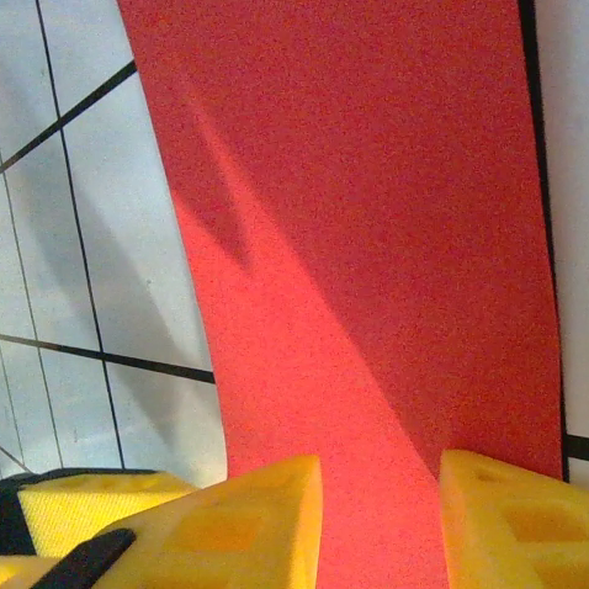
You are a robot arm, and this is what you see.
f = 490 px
To center the red paper at (357,244) on the gripper's axis, what sideways and vertical motion is required?
1: left: 4 mm / up: 38 mm 2: left: 4 mm / down: 38 mm
Answer: 1: left: 4 mm / up: 38 mm
If the end effector travels 50 mm straight along where it's pointed, does it stop short of the red paper at (357,244)?
1: No 2: Yes
Answer: 1: No
